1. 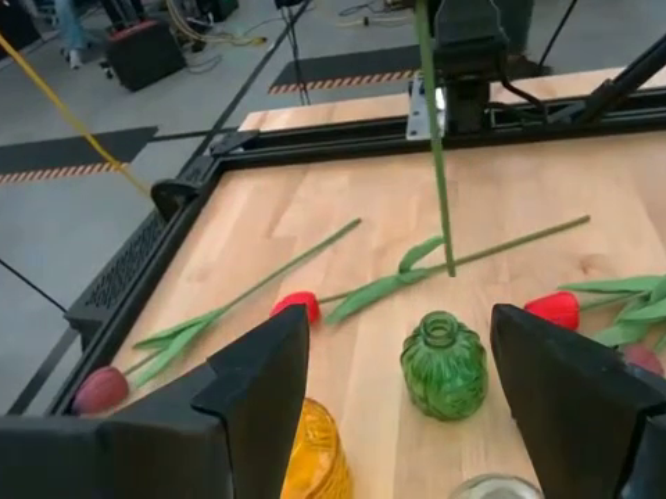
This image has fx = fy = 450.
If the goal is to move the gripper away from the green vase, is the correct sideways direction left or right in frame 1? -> left
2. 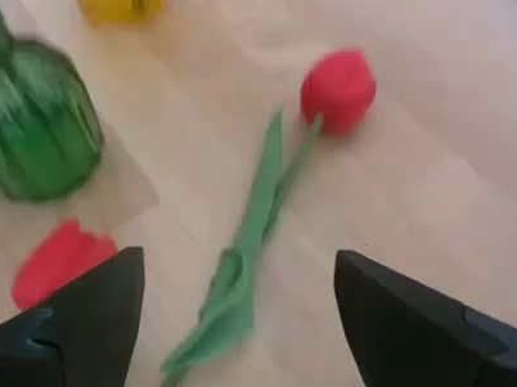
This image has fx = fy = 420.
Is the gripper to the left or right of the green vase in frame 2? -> right
